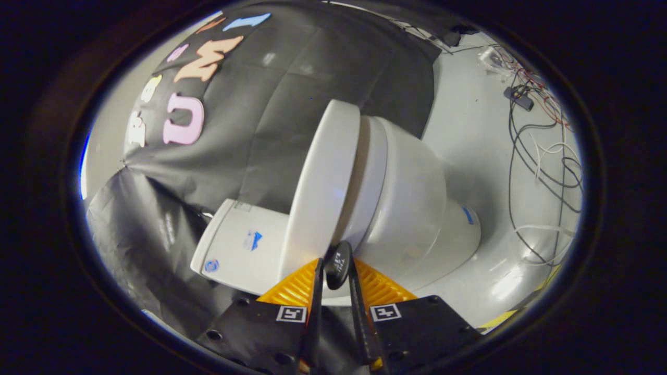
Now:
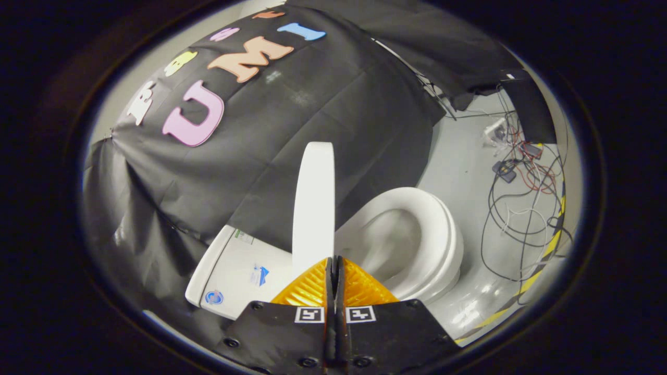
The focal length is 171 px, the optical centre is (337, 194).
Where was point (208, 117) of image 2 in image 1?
[194, 117]
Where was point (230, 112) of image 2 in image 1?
[209, 106]
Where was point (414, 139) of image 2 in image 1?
[405, 74]
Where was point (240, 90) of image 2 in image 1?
[209, 86]
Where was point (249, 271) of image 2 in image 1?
[243, 237]
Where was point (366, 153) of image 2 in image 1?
[350, 99]
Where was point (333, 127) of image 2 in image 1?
[305, 83]
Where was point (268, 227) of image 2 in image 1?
[272, 193]
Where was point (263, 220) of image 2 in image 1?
[267, 187]
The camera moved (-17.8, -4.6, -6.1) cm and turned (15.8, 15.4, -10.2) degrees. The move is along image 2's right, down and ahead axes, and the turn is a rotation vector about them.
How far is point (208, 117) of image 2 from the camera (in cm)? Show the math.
Match in image 1: (194, 117)
Lens distortion: too large to triangulate
Depth ≈ 48.1 cm
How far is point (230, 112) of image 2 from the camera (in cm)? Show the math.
Match in image 1: (209, 106)
Lens distortion: too large to triangulate
Depth ≈ 50.8 cm
